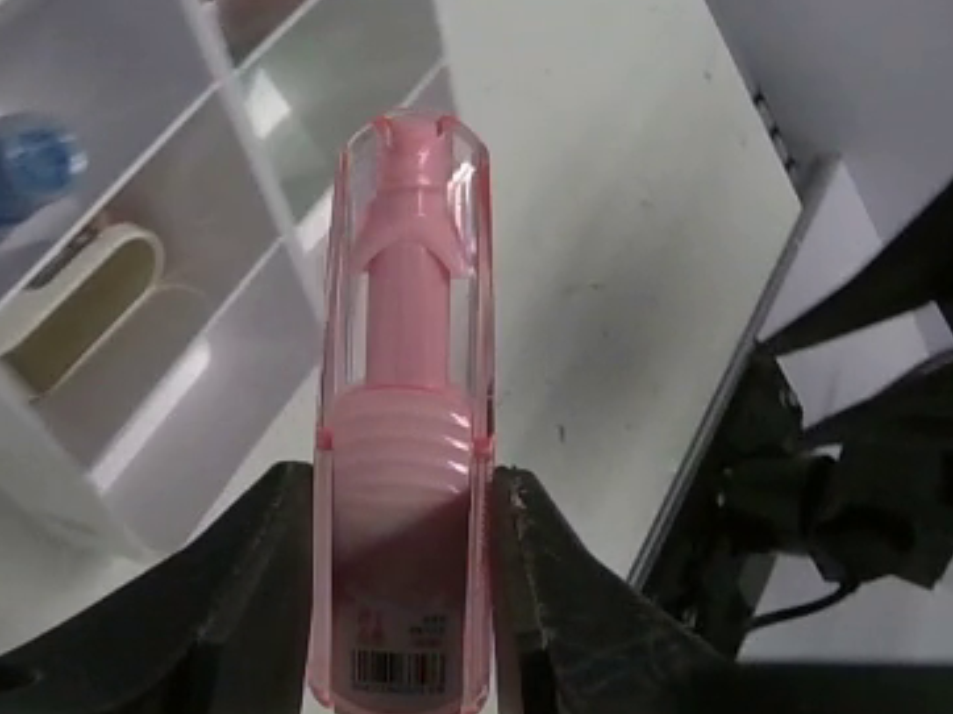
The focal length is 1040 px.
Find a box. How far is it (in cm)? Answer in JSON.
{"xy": [93, 378], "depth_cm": 31.3}
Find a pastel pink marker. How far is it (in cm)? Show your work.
Location: (398, 422)
Opposite edges: (317, 421), (493, 423)
Size in the image = sqrt((493 - 317)**2 + (423 - 421)**2) = 176 px
Physical size ~ 2.5 cm
Depth = focal length * physical size / size in the image = 1040 * 2.5 / 176 = 14.8 cm
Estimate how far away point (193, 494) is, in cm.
34.2
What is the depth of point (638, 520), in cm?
58.5
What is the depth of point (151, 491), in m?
0.35
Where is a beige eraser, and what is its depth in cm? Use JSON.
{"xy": [72, 299], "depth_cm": 31.3}
